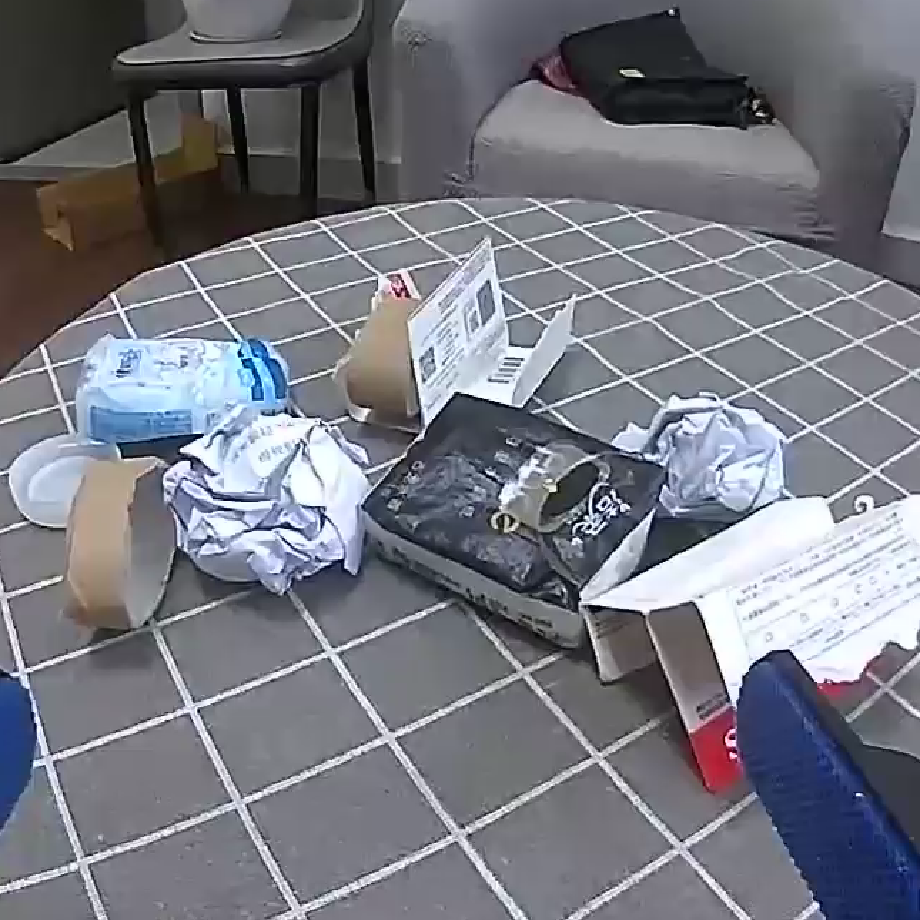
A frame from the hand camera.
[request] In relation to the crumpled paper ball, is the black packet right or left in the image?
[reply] right
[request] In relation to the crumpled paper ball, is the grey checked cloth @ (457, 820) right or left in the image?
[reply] right
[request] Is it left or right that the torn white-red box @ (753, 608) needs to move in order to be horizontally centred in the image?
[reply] left
